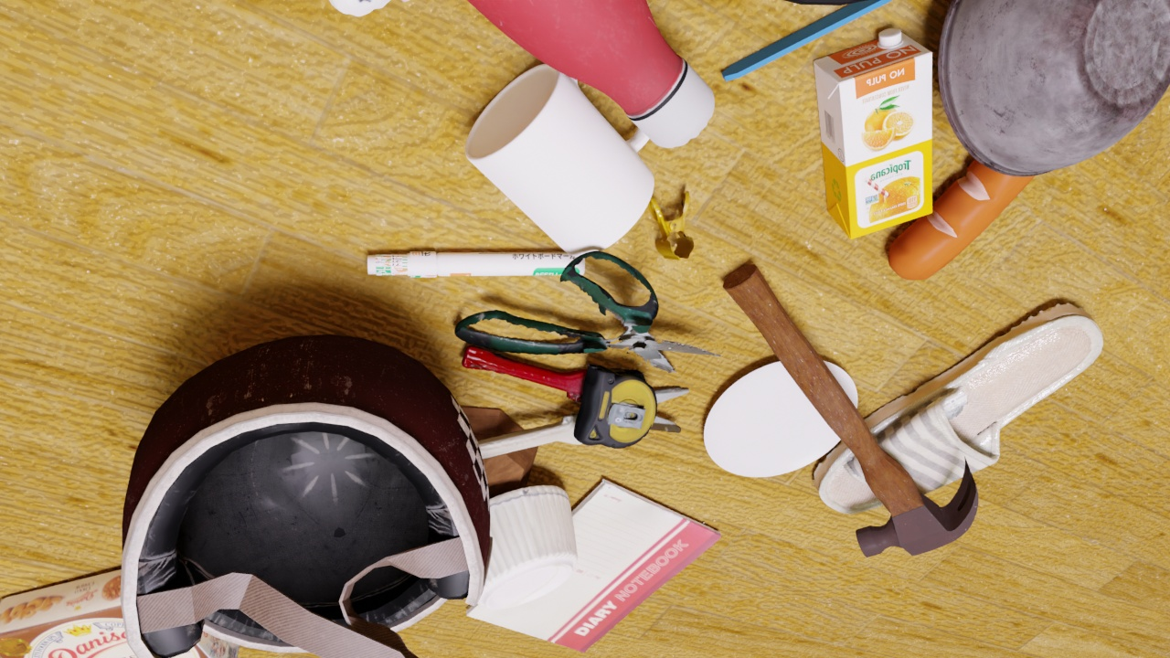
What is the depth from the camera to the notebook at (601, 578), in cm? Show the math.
Opposite edges: (469, 614), (719, 533)
Physical size across the view: about 25.0 cm
Size in pixels = sqrt((719 - 469)^2 + (614 - 533)^2) = 263 px
Focal length: about 840 px
Depth = focal length * physical size / size in pixels = 840 * 25.0 / 263 = 79.8 cm
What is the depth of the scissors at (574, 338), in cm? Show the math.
Opposite edges: (457, 323), (713, 354)
Physical size across the view: about 18.5 cm
Size in pixels = sqrt((713 - 457)^2 + (354 - 323)^2) = 258 px
Depth = focal length * physical size / size in pixels = 840 * 18.5 / 258 = 60.2 cm
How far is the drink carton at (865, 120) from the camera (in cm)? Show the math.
Opposite edges: (880, 31), (898, 225)
Physical size across the view: about 12.7 cm
Size in pixels = sqrt((898 - 880)^2 + (225 - 31)^2) = 195 px
Depth = focal length * physical size / size in pixels = 840 * 12.7 / 195 = 54.7 cm
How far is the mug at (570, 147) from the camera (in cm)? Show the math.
Opposite edges: (496, 95), (630, 230)
Physical size across the view: about 11.4 cm
Size in pixels = sqrt((630 - 496)^2 + (230 - 95)^2) = 190 px
Depth = focal length * physical size / size in pixels = 840 * 11.4 / 190 = 50.4 cm
